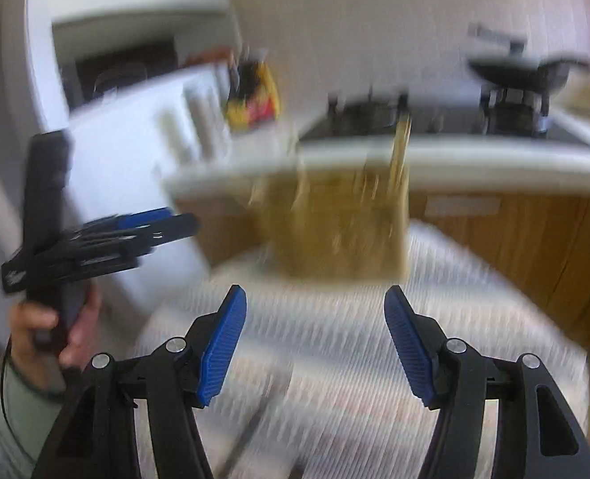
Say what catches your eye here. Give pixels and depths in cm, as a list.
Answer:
- wooden holder (345,225): 29.9 cm

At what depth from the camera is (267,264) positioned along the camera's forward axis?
453 millimetres

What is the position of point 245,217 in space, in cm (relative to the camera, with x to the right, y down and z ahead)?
(-11.5, -5.1, 63.0)

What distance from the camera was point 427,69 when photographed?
2.394ft

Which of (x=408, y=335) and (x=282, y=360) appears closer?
(x=408, y=335)

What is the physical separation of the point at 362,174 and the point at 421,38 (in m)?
0.76

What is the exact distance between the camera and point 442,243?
380 mm

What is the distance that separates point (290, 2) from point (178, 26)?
1.524 ft

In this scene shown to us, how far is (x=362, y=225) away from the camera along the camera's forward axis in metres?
0.29

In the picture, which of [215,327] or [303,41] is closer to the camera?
[215,327]

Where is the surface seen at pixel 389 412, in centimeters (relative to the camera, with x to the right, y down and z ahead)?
(8.8, 17.2, 21.8)

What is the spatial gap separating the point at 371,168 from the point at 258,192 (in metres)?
0.14

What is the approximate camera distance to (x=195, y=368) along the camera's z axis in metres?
0.07

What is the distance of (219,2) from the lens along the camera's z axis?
720mm

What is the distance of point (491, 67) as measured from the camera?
40.8 cm

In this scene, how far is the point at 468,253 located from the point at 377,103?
433 mm

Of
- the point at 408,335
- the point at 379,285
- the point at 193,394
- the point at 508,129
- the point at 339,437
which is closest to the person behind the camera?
the point at 193,394

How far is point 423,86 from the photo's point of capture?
0.77 meters
